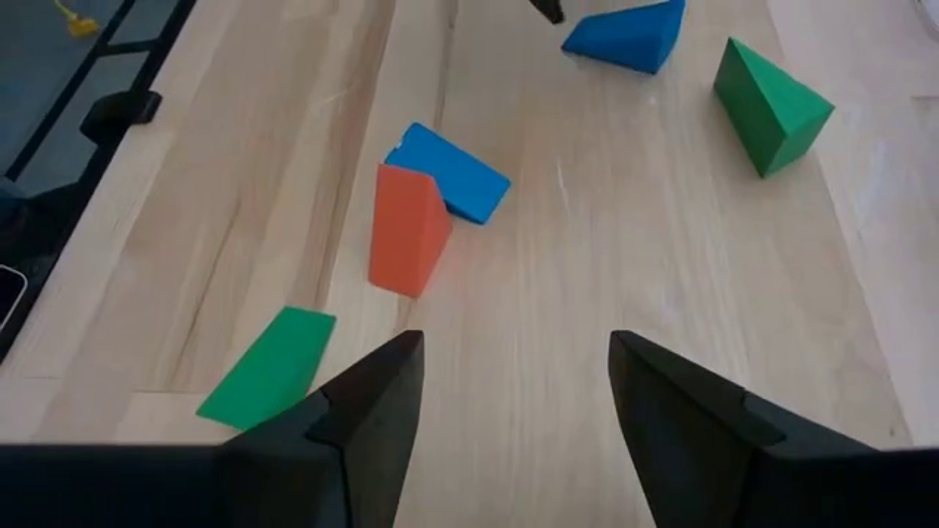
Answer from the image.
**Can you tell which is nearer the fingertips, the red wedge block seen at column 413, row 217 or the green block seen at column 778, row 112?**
red wedge block

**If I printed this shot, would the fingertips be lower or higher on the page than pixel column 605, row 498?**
higher

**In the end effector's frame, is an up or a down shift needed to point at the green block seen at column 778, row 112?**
up

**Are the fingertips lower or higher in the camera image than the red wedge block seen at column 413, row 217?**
lower

